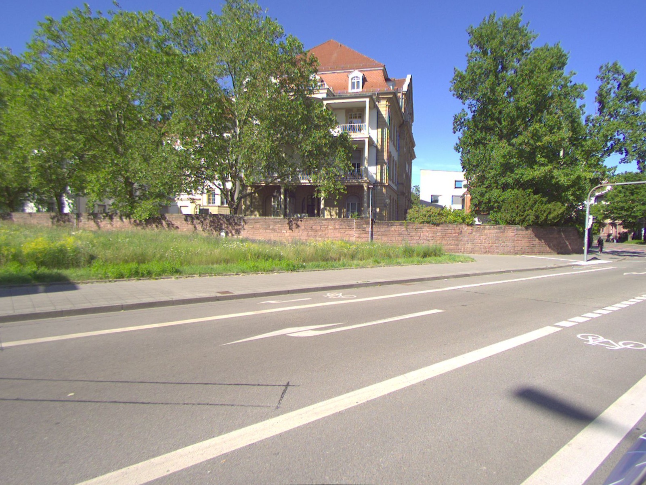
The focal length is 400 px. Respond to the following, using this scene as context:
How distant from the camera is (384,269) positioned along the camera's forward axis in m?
15.7

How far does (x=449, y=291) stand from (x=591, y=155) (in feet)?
100

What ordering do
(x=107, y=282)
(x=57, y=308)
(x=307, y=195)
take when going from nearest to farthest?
(x=57, y=308) → (x=107, y=282) → (x=307, y=195)

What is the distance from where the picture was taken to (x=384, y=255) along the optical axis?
19960mm

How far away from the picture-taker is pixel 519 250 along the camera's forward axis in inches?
1246

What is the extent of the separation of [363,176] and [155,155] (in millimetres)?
20695

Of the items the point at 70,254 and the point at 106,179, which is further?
the point at 106,179

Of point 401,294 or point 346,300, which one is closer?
point 346,300

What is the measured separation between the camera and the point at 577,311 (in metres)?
8.25

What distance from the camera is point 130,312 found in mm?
7806

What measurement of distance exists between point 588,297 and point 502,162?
25.7m

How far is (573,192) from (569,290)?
23328mm

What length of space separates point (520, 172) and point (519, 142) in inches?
92.4

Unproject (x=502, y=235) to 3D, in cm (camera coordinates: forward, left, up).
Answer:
(3104, -1404, 56)

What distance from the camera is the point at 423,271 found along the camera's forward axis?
15519mm

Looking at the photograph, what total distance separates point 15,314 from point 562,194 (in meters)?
35.3

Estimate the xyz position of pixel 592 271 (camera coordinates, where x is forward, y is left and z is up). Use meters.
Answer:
(18.58, -12.63, -1.31)

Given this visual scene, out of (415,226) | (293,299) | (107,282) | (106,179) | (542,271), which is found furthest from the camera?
(106,179)

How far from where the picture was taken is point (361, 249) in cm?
1907

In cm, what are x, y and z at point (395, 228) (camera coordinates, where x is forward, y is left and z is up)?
(2989, -544, 100)

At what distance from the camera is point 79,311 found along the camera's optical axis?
301 inches

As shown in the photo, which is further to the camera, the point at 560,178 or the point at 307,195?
the point at 307,195

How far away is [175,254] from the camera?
13.6 metres
